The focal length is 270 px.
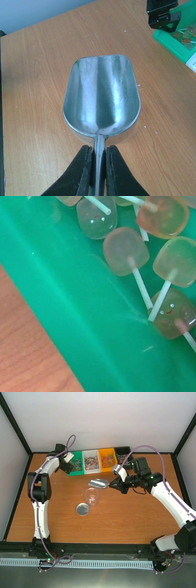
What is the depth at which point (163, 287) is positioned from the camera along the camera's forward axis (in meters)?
0.122

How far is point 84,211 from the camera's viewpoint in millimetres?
131

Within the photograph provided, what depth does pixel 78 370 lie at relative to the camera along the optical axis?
8.3 cm

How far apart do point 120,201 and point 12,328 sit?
9.3 cm

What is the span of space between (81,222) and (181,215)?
4.7cm

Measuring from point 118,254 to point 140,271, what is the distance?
14mm

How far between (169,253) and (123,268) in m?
0.022

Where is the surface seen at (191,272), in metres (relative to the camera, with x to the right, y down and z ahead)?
(0.041, -0.010, 0.117)

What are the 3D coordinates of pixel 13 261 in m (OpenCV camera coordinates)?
(-0.028, -0.011, 0.086)

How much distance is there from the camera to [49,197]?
0.132m

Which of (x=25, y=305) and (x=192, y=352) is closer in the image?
(x=192, y=352)

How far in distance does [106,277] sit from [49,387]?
7.2 cm

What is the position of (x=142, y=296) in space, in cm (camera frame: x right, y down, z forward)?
(2.1, 0.1, 12.6)

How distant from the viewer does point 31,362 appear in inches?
5.97

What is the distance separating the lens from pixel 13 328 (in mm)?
154

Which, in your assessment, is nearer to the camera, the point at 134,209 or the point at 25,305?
the point at 134,209

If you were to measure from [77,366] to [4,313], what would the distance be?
0.287 ft

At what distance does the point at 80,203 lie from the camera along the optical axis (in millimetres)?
131

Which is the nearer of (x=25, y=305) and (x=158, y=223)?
(x=158, y=223)

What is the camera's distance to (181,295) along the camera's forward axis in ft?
0.401

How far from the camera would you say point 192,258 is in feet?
0.384
